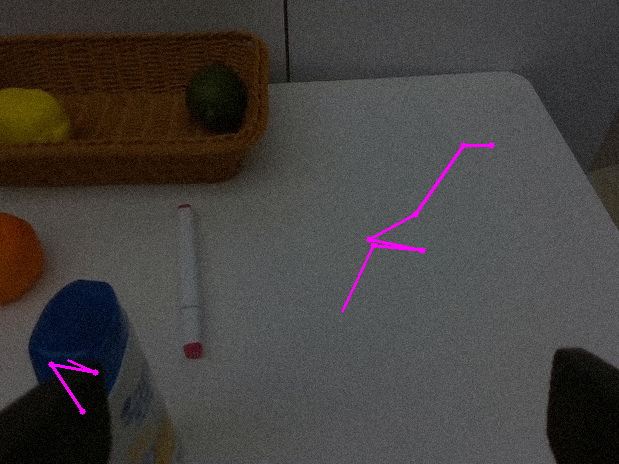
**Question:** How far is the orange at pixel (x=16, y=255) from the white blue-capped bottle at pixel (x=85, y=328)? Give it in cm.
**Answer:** around 22.1 centimeters

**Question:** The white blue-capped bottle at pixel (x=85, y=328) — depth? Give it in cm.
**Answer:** around 25.0 centimeters

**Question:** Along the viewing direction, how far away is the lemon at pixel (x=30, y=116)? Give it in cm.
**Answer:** around 52.3 centimeters

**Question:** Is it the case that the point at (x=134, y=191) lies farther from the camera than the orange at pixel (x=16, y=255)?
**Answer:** yes

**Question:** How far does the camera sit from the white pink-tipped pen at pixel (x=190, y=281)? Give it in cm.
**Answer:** around 45.0 centimeters

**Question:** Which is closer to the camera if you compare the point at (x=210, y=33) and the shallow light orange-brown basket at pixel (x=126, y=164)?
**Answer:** the shallow light orange-brown basket at pixel (x=126, y=164)

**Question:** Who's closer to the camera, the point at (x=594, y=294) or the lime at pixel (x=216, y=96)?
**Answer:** the point at (x=594, y=294)

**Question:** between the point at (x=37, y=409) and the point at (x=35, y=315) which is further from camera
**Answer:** the point at (x=35, y=315)

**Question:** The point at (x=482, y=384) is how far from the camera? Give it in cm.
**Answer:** around 40.7 centimeters

